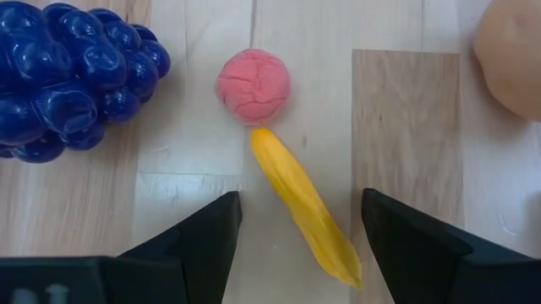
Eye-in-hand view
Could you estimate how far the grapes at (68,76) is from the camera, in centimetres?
6.8 centimeters

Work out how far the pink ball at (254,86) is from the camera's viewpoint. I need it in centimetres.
9.1 centimeters

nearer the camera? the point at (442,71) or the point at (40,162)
the point at (40,162)

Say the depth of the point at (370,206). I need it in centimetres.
9.5 centimeters

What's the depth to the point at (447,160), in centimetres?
10.3 centimeters

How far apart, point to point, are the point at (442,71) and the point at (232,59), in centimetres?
8.1 centimeters

